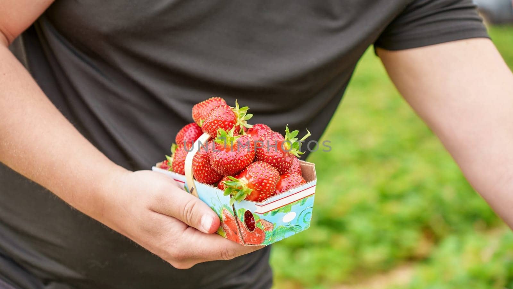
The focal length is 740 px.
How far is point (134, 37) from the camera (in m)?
0.733
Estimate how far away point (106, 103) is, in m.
0.763
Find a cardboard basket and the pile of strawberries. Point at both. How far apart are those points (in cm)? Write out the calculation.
Cardboard basket: at (250, 212), depth ~ 66.1 cm
Pile of strawberries: at (237, 153), depth ~ 67.4 cm
Offset in the image plane ~ 5.4 cm
Depth offset = 67.4 - 66.1 = 1.3 cm
Total distance = sqrt(offset in the image plane**2 + depth offset**2) = sqrt(5.4**2 + 1.3**2) = 5.6 cm
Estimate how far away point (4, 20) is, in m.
0.681
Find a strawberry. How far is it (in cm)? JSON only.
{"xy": [253, 183], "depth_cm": 65.8}
